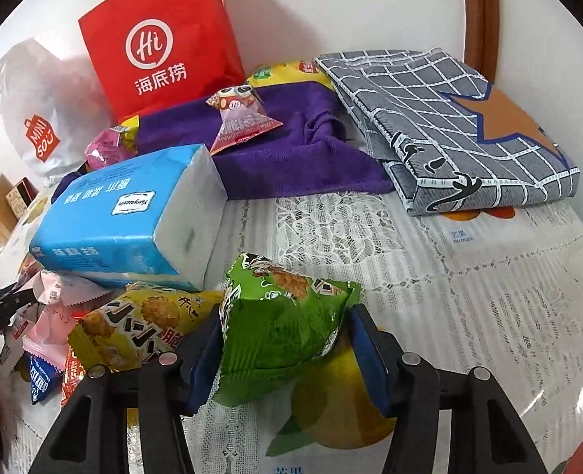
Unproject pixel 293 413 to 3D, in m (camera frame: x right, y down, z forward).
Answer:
(0.001, 0.077, 0.092)

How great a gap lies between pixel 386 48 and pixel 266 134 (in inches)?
13.34

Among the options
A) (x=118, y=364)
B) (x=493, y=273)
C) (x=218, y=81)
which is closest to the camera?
(x=118, y=364)

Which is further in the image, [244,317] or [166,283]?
[166,283]

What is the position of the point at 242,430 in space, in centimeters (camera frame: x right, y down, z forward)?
(-2.2, 8.6, 8.7)

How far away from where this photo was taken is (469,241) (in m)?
0.14

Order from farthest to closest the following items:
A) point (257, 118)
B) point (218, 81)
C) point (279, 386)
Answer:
point (218, 81) > point (257, 118) > point (279, 386)

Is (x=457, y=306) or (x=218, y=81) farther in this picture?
(x=218, y=81)

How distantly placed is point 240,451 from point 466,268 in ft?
0.52

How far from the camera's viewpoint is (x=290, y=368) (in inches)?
3.52

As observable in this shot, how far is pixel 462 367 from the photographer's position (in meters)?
0.09

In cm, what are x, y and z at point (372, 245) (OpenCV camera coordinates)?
(4.9, 0.5, 15.0)

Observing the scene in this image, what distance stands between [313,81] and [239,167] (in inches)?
8.34

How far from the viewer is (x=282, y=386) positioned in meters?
0.10

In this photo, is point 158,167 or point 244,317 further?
point 158,167

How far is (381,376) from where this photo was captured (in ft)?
0.21

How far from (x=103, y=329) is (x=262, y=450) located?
0.08 meters

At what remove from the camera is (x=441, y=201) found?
14.1 cm

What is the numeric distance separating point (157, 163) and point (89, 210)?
0.177ft

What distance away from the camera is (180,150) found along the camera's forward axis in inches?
5.87

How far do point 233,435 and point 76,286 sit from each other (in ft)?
0.43

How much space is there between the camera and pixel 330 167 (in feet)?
0.58

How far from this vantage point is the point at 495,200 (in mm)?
140
